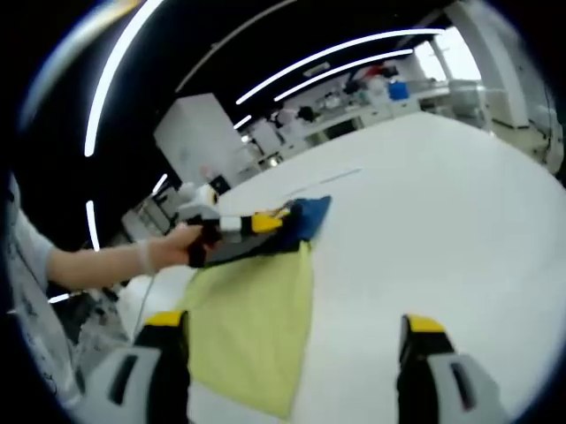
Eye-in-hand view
[INFO] less depth (the blue garment at (311, 215) vs the white table at (442, 230)): The white table.
[INFO] the yellow sheet at (256, 318) vs the point at (406, 134) farther: The point at (406, 134).
[INFO] 3D distance between the blue garment at (311, 215) and the yellow sheet at (256, 318): 221 millimeters.
[INFO] the point at (169, 167) z distance from camera: 2962 millimeters.
[INFO] straight-line distance the white table at (442, 230) to the point at (436, 163): 207 millimeters.
[INFO] camera-to-point at (354, 81) distance: 4210 millimeters.
[INFO] farther from viewpoint the point at (268, 165) vs the point at (294, 299): The point at (268, 165).
[INFO] the point at (164, 152) camera range: 2660 millimeters.
